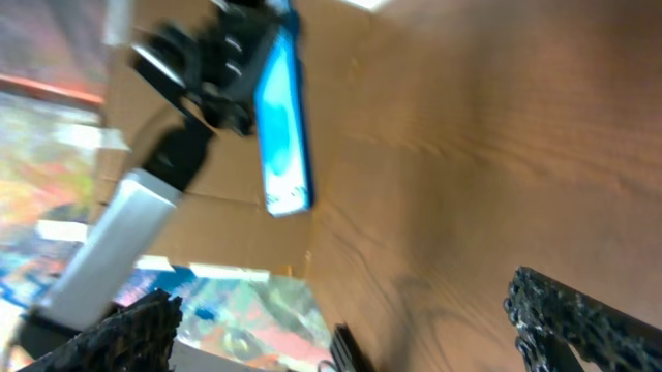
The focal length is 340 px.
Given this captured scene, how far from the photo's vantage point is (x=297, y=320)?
1.097 m

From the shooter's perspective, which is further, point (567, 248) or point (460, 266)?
point (460, 266)

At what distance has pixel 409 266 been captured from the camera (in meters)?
0.524

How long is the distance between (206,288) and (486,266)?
849mm

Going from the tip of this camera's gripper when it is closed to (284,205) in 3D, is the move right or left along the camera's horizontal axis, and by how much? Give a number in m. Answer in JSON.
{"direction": "left", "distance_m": 0.031}

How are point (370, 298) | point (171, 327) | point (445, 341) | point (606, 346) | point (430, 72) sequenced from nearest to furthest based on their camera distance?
point (606, 346) < point (171, 327) < point (445, 341) < point (430, 72) < point (370, 298)

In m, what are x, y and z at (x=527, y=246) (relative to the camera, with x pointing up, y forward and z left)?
(-0.063, 0.339, -0.202)

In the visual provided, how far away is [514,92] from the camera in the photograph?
0.391 meters

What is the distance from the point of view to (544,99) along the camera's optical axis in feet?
1.155

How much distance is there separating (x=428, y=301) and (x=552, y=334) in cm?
42.2

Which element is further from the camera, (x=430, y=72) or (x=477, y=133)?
(x=430, y=72)

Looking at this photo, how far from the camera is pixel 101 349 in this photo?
0.068 m

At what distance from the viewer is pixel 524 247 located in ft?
1.115

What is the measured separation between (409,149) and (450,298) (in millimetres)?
265

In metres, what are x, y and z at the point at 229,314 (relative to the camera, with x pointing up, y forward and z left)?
(-0.401, 1.030, 0.305)

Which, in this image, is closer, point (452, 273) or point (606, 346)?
point (606, 346)

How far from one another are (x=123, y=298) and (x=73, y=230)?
0.227 metres

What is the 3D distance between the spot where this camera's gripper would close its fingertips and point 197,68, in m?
0.256

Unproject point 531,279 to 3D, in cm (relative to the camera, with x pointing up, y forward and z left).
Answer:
(-2.4, 8.4, -5.1)

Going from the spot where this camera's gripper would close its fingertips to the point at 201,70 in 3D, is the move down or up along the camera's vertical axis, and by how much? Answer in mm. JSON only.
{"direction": "up", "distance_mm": 132}

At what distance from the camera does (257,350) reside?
1.075m

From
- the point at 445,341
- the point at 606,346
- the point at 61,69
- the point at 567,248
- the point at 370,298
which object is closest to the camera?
the point at 606,346

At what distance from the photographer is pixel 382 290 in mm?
584

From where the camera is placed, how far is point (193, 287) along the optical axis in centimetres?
98.5

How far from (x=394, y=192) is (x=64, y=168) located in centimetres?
84.1

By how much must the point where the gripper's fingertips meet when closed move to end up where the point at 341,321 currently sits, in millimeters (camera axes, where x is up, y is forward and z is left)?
(-260, 622, -30)

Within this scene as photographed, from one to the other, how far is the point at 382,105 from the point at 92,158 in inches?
29.81
